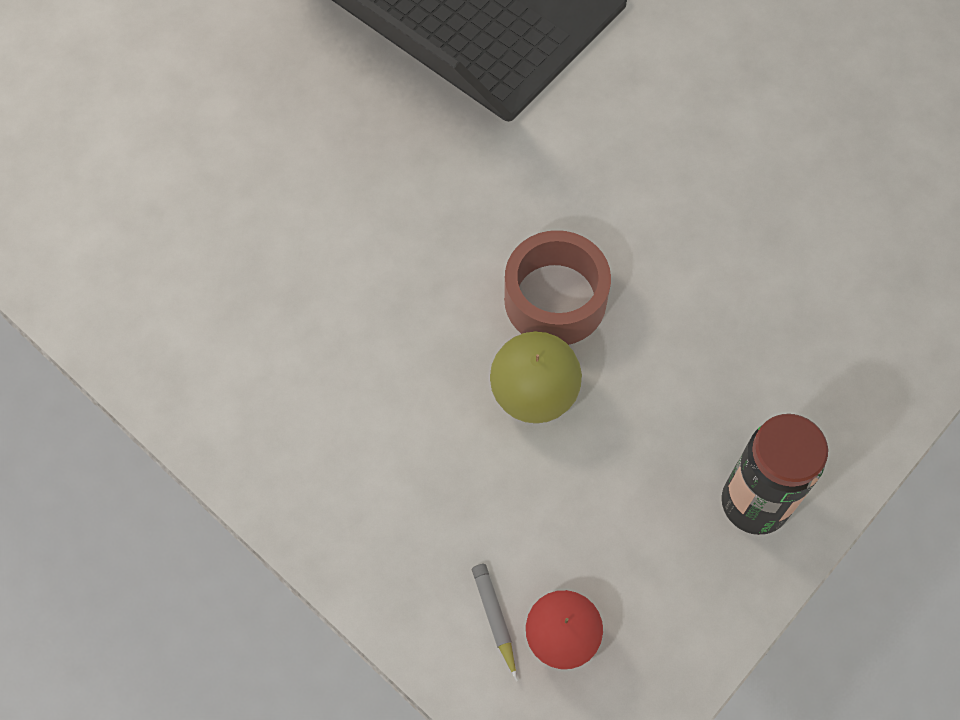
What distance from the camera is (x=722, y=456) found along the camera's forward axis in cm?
111.8

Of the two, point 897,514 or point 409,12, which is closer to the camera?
point 409,12

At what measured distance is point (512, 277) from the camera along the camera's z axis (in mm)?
1141

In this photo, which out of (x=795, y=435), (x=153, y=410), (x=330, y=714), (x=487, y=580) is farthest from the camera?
(x=330, y=714)

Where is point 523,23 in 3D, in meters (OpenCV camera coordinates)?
(0.047, -0.360, 1.305)

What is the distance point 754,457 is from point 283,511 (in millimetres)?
421

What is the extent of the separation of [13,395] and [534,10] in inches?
45.73

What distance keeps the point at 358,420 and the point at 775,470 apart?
0.390m

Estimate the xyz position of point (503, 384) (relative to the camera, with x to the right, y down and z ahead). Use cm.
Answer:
(2.1, 2.2, 108.2)

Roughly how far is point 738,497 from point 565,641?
193mm

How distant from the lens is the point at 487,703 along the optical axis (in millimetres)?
1031

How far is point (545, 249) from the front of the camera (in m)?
1.168

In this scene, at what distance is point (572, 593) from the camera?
1020mm

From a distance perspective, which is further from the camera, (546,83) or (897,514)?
(897,514)

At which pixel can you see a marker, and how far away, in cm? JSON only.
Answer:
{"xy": [494, 614], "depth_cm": 104.7}

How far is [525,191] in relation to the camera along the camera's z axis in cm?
123.5

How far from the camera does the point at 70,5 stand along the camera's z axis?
4.386 feet

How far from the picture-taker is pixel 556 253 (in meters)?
1.178
